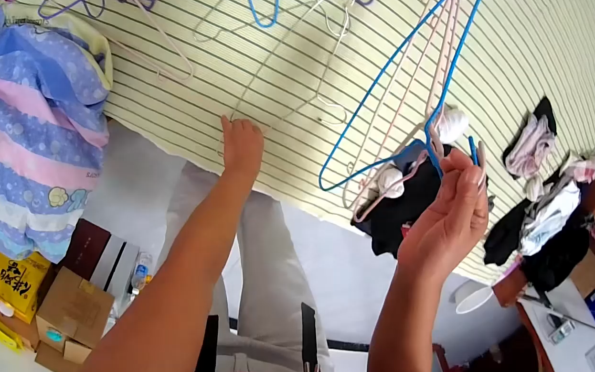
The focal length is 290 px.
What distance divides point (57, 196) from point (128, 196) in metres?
0.538

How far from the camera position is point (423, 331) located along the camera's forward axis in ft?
0.926

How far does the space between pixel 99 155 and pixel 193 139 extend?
0.902ft

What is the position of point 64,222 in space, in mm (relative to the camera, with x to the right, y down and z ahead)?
(-652, 122, 632)

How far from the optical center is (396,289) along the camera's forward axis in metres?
0.290

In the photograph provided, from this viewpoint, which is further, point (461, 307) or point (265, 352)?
point (461, 307)

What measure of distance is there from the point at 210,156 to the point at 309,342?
433 mm

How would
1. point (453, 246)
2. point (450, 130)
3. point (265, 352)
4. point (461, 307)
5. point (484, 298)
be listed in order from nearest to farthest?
point (453, 246) < point (265, 352) < point (450, 130) < point (461, 307) < point (484, 298)

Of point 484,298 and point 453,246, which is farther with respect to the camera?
point 484,298

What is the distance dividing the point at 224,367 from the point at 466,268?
3.382ft

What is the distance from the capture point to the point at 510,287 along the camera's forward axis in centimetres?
109.1

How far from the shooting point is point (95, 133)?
0.548m

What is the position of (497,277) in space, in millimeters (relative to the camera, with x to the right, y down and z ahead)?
(960, 463, 1126)

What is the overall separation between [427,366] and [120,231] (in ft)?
4.341

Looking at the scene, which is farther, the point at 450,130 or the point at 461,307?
the point at 461,307

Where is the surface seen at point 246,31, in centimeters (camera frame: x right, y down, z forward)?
(-9.4, -28.5, 48.4)

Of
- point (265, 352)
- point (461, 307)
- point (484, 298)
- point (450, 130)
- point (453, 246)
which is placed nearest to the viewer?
point (453, 246)

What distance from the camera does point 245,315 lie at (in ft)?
1.822

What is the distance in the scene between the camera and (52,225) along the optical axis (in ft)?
1.950

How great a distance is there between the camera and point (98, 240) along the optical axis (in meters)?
1.092

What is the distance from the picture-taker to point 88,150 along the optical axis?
1.971 feet

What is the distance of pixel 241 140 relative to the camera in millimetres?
526

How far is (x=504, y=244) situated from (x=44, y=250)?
5.163 ft
